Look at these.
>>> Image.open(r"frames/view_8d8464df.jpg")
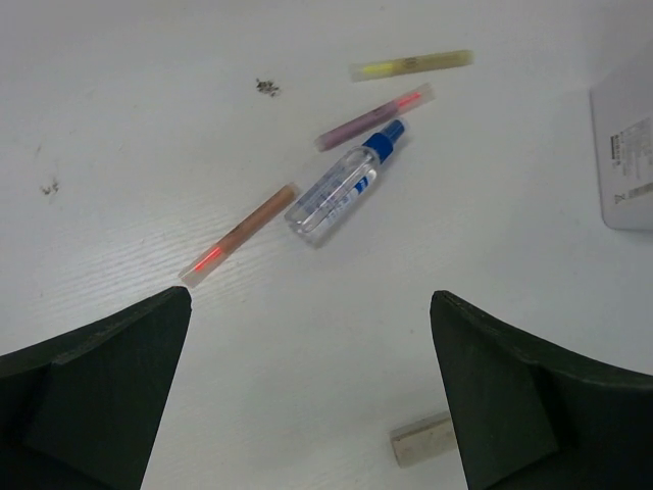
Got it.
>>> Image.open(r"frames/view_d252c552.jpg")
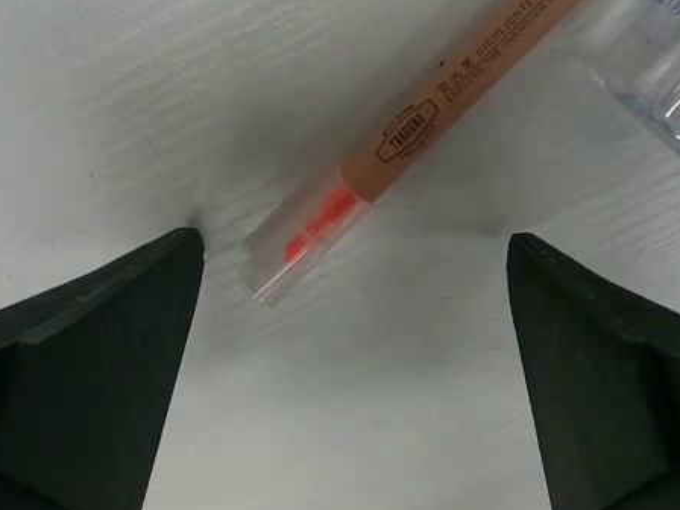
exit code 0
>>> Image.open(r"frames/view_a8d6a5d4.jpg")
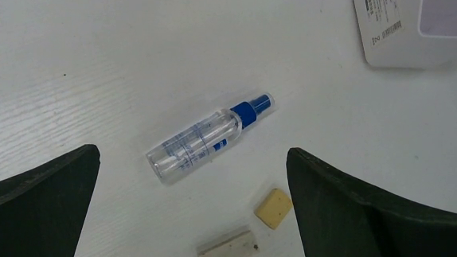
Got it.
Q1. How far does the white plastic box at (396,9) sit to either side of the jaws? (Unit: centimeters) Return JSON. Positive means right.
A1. {"right_cm": 19.1}

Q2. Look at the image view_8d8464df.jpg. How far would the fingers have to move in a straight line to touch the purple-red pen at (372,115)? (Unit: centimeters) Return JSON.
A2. {"value_cm": 24.5}

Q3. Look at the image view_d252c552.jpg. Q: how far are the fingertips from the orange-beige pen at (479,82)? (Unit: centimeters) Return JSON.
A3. {"value_cm": 5.1}

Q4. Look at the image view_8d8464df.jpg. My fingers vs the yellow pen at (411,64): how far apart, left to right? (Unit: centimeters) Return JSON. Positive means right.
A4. {"right_cm": 8.5}

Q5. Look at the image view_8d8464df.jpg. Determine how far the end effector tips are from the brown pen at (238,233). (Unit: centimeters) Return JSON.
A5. {"value_cm": 18.4}

